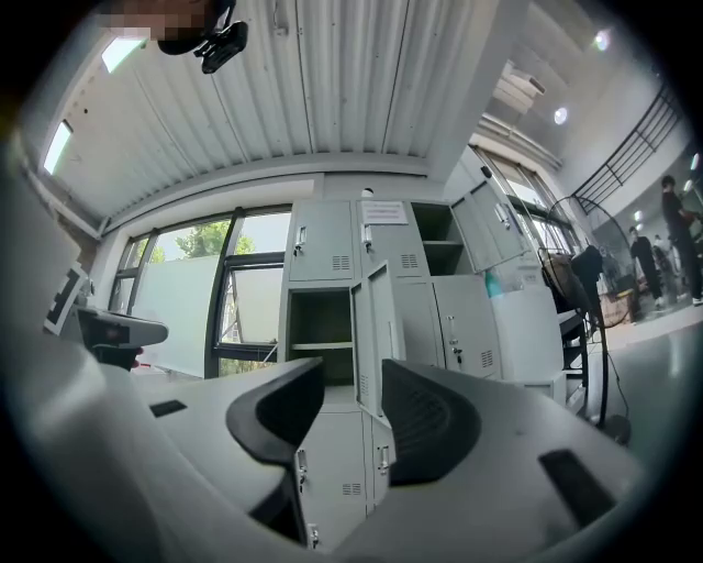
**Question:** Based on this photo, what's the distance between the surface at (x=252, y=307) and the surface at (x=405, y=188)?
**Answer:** Just about 1.93 m.

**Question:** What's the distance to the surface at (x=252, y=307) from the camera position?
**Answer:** Somewhere near 1.50 m.

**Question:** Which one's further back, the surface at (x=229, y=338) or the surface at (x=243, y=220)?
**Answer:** It would be the surface at (x=243, y=220).

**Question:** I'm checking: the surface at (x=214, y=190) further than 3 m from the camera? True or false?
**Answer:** False

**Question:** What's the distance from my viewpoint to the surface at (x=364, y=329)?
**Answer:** 0.54 m or so.

